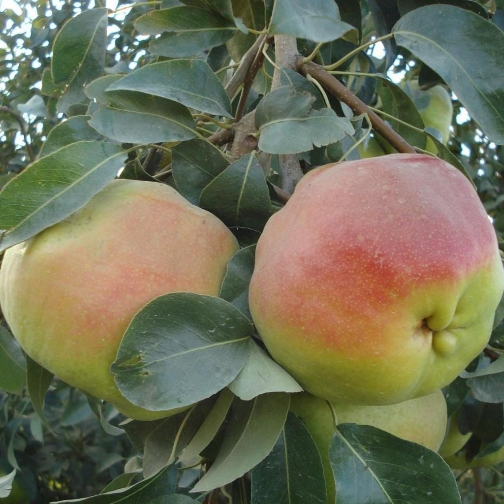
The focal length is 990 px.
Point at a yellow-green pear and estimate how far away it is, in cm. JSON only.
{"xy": [453, 438], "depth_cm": 50.6}
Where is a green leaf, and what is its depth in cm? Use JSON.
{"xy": [181, 351], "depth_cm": 35.2}
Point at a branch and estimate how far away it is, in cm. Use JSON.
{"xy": [289, 62], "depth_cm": 42.5}
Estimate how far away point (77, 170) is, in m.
0.376
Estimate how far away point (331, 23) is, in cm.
36.7
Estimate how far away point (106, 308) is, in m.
0.351
